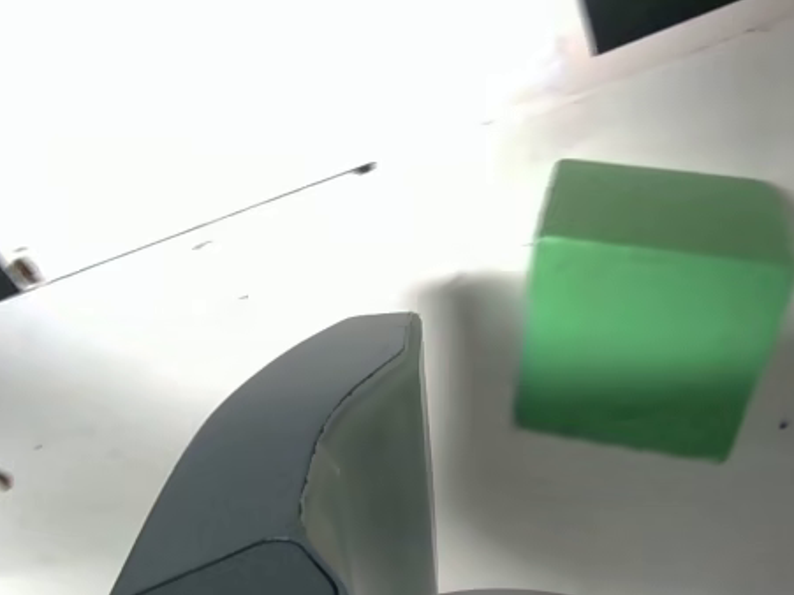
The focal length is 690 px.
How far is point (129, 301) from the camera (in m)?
0.192
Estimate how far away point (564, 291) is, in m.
0.111
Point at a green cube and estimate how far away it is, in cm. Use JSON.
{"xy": [657, 310], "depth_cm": 10.8}
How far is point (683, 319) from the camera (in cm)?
10.8
